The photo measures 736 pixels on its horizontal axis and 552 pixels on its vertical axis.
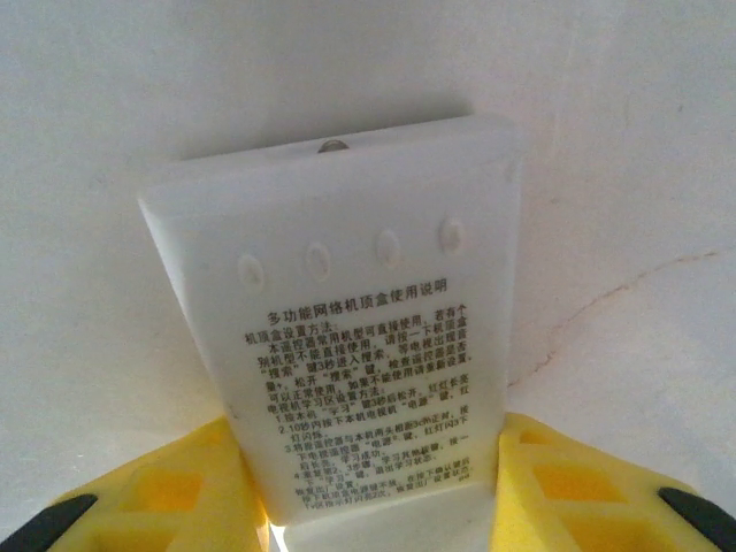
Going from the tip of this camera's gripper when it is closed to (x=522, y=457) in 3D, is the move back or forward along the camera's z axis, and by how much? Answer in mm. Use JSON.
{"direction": "back", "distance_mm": 20}

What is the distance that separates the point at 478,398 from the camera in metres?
0.073

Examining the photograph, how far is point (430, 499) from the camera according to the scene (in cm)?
8.3

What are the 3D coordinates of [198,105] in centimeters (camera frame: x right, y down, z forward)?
(-2.3, -2.3, 6.1)

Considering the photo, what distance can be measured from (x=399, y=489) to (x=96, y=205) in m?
0.068

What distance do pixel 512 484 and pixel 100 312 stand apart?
7.2cm

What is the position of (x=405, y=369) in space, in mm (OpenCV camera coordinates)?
(5, 14, 67)

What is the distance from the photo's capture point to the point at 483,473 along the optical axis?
69 mm

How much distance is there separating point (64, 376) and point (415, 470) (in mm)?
65

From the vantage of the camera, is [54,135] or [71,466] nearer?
[54,135]

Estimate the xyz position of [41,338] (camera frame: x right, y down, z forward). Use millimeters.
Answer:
(-55, 11, 76)

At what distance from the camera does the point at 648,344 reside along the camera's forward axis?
0.100 m

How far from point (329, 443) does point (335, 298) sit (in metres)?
0.027

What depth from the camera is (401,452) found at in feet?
0.247

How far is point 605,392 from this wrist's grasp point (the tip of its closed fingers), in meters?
0.056

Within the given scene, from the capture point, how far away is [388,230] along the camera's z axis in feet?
0.184

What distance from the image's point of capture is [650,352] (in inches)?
3.98

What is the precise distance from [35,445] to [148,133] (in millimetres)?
68

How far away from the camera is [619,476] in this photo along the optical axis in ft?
0.216

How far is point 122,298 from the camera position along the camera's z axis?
74 millimetres

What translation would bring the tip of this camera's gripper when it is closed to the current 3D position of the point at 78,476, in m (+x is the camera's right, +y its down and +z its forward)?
(-0.062, 0.007, 0.000)

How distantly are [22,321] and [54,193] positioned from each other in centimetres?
2.5

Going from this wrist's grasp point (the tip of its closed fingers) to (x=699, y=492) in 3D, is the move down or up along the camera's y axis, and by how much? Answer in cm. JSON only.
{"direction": "down", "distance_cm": 3.2}

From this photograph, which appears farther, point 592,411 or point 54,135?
point 592,411
